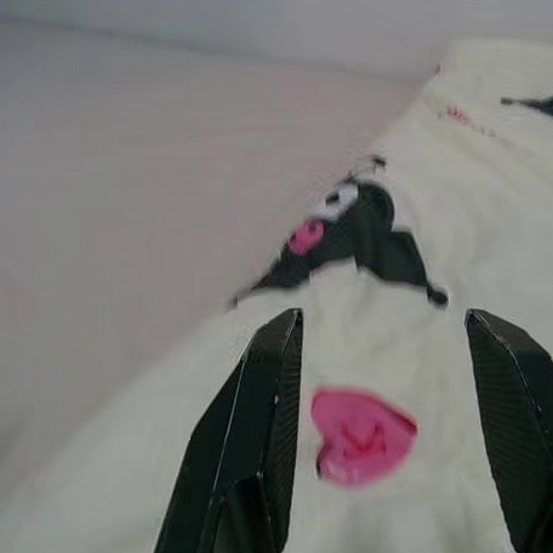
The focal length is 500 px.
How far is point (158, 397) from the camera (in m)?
0.322
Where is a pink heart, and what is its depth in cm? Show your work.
Position in the image: (358, 433)
Edge pixels: (321, 437), (415, 437)
Size in pixels = 415 - 321 = 94 px
Physical size ≈ 5.8 cm
Distance = focal length * physical size / size in pixels = 500 * 5.8 / 94 = 30.9 cm
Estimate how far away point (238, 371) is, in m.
0.082
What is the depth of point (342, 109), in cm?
80.0
